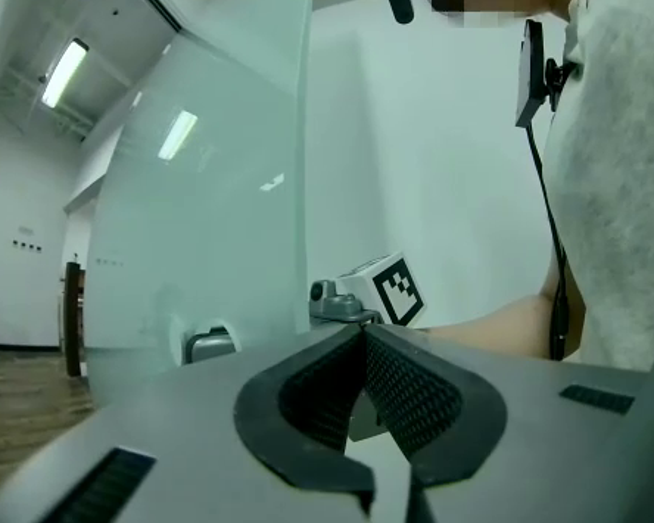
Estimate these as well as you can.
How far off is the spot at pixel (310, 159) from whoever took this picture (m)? 0.650 m.
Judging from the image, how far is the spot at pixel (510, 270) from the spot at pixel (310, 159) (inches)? 25.9 in.
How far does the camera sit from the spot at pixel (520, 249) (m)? 0.444 m.
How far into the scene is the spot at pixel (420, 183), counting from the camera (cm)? 54.0 cm.
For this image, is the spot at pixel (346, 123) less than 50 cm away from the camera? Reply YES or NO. NO.
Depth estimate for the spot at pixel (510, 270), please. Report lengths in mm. 456 mm.
